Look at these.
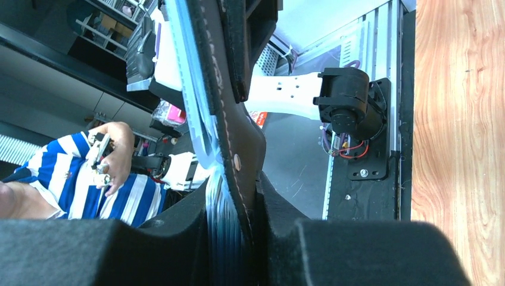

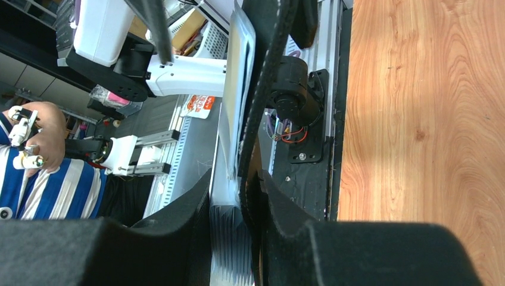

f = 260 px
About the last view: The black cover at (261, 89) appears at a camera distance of 8 cm.
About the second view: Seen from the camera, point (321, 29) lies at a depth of 59 cm.
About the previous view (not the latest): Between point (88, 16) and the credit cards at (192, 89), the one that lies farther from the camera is point (88, 16).
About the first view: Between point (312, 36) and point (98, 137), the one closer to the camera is point (312, 36).
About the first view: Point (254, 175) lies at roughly 11 cm from the camera.
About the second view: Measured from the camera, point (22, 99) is 351 cm away.
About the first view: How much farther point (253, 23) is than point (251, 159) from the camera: 4 cm.
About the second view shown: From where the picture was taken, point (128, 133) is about 331 cm away.
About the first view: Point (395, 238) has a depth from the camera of 3 cm.
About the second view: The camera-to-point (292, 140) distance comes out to 51 cm.
